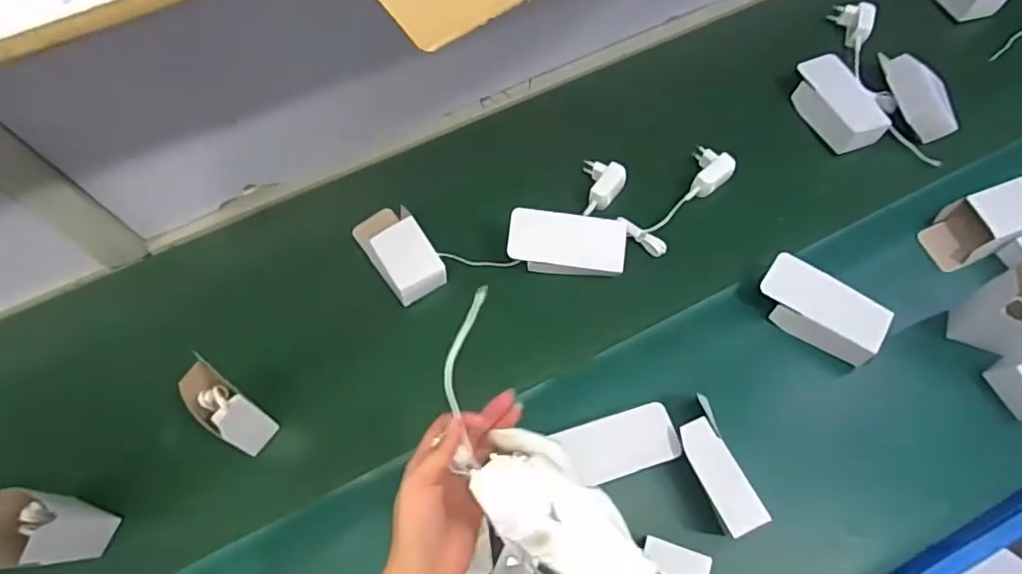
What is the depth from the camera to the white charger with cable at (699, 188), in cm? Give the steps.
Opposite edges: (635, 241), (731, 155)
Actual span parallel to the image plane ≈ 17.1 cm
Span in the image = sqrt((731 - 635)^2 + (241 - 155)^2) = 129 px
Focal length ≈ 590 px
Depth = focal length * actual span / span in the image = 590 * 17.1 / 129 = 78.2 cm
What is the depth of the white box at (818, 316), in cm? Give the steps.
Opposite edges: (762, 279), (881, 343)
Actual span parallel to the image plane ≈ 16.3 cm
Span in the image = sqrt((881 - 762)^2 + (343 - 279)^2) = 135 px
Depth = focal length * actual span / span in the image = 590 * 16.3 / 135 = 71.2 cm
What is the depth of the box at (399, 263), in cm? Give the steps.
Opposite edges: (375, 213), (427, 294)
Actual span parallel to the image plane ≈ 12.6 cm
Span in the image = sqrt((427 - 375)^2 + (294 - 213)^2) = 96 px
Depth = focal length * actual span / span in the image = 590 * 12.6 / 96 = 77.4 cm
